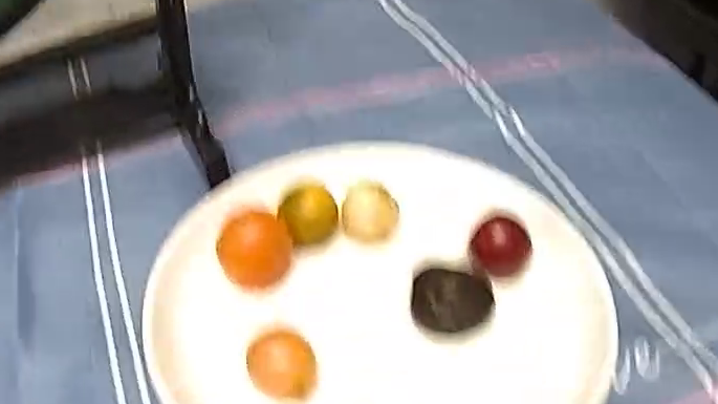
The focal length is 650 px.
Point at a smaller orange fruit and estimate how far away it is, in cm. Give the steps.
Position in the image: (255, 247)
Endpoints: (242, 286), (267, 211)
Apparent span = √((267 - 242)² + (286 - 211)²) = 79 px
Physical span ≈ 4.4 cm
Depth = focal length × physical span / apparent span = 650 × 4.4 / 79 = 36.2 cm
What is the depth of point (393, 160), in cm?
42.2
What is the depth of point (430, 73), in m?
0.513
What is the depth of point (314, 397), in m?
0.333
